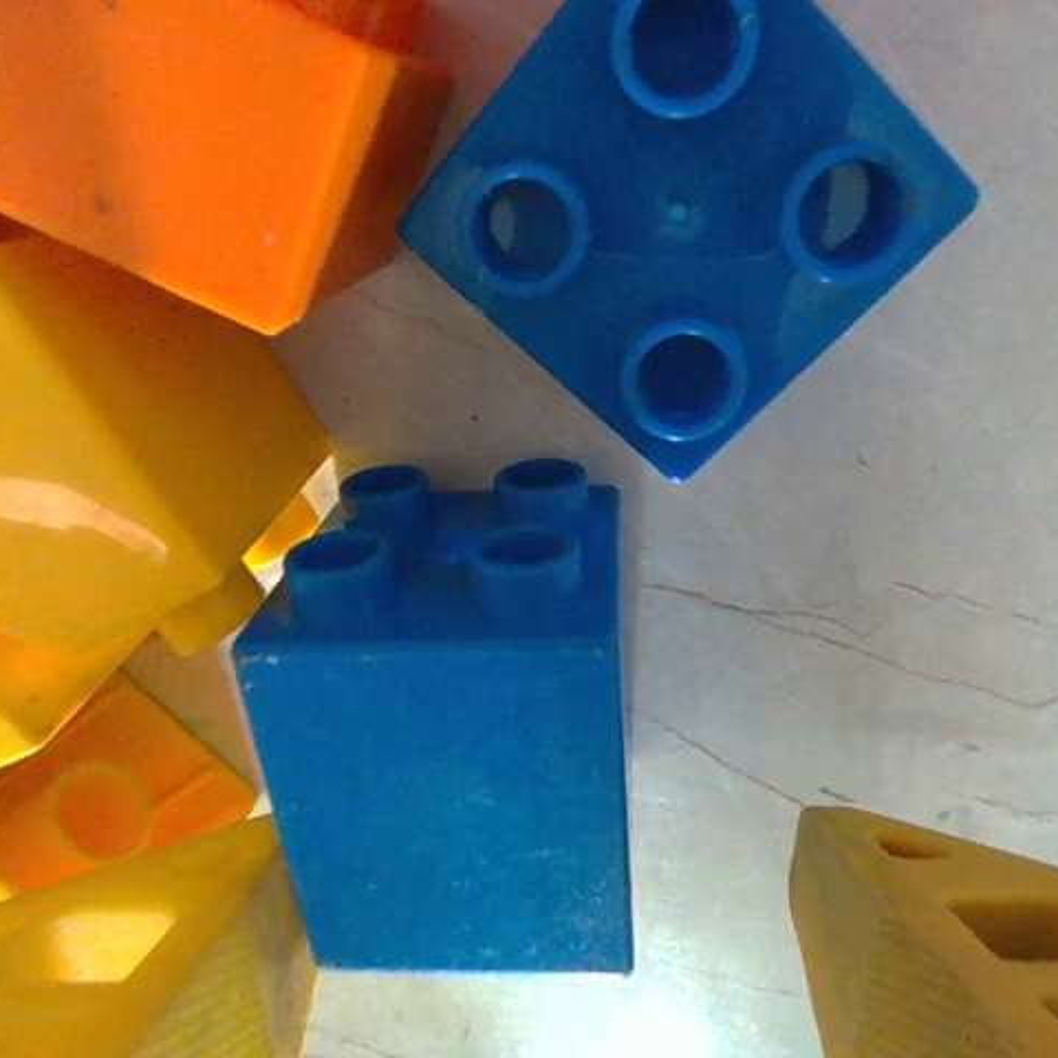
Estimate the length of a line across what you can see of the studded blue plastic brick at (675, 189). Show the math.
Physical size ~ 3.0 cm
Endpoints: (534, 48), (830, 344)
Size in pixels = sqrt((830 - 534)**2 + (344 - 48)**2) = 419 px
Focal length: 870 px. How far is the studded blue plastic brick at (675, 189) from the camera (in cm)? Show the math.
Depth = focal length * physical size / size in pixels = 870 * 3.0 / 419 = 6.2 cm
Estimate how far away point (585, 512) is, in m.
0.087
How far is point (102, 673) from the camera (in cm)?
8.4
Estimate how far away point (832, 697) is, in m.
0.104
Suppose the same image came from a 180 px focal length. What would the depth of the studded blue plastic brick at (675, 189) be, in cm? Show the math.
Depth = focal length * physical size / size in pixels = 180 * 3.0 / 419 = 1.3 cm
